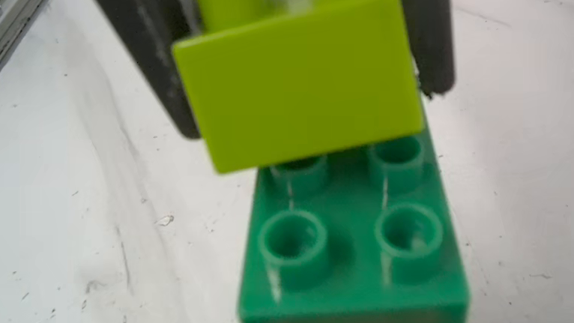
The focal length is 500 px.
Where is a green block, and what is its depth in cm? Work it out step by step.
Position in the image: (297, 76)
Endpoints: (184, 86), (405, 31)
Apparent size = √((405 - 184)² + (86 - 31)²) = 228 px
Physical size ≈ 3.3 cm
Distance = focal length · physical size / apparent size = 500 · 3.3 / 228 = 7.2 cm
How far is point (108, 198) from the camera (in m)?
0.256
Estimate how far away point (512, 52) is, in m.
0.323
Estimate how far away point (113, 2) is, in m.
0.073
